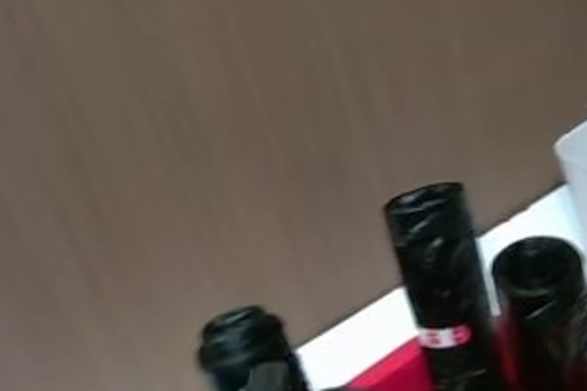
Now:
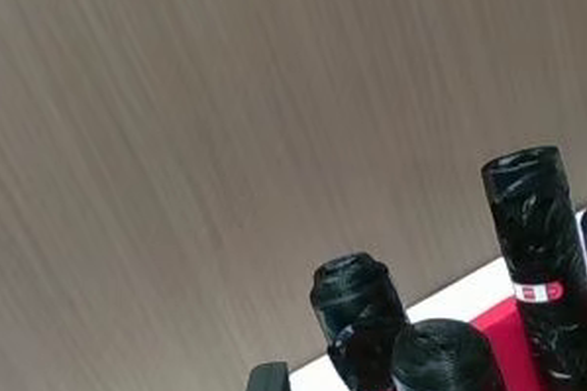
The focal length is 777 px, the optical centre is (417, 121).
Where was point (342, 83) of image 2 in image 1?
[233, 109]
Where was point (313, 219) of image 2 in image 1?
[200, 254]
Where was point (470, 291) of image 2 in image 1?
[369, 325]
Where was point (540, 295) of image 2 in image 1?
[446, 340]
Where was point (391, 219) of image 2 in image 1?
[286, 251]
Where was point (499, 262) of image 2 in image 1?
[399, 292]
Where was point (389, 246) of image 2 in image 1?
[284, 280]
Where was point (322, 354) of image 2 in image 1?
out of view
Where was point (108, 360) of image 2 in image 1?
out of view
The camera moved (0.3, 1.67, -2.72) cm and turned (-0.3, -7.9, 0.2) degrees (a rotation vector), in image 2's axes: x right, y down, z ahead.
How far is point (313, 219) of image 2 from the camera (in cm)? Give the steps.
Same point in image 1: (200, 254)
Lens distortion: small
Without the rotation = (200, 254) rotated by (0.3, 7.9, -0.2) degrees = (312, 247)
Shift in y = 247 − 219 = 28 px
Pixels from centre = 247 − 121 = 126 px
Depth = (focal length × move down − pixels from centre × move ahead) / shift = (777 × 1.67 − 126 × (-2.72)) / 28 = (1297.59 − (-342.72)) / 28 = 1640.31 / 28 = 58.6 cm
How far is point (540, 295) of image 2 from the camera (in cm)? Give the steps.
Same point in image 1: (446, 340)
Lens distortion: small
Without the rotation = (446, 340) rotated by (0.3, 7.9, -0.2) degrees = (555, 339)
Shift in y = 339 − 295 = 44 px
Pixels from centre = 339 − 121 = 218 px
Depth = (focal length × move down − pixels from centre × move ahead) / shift = (777 × 1.67 − 218 × (-2.72)) / 44 = (1297.59 − (-592.96)) / 44 = 1890.55 / 44 = 43.0 cm
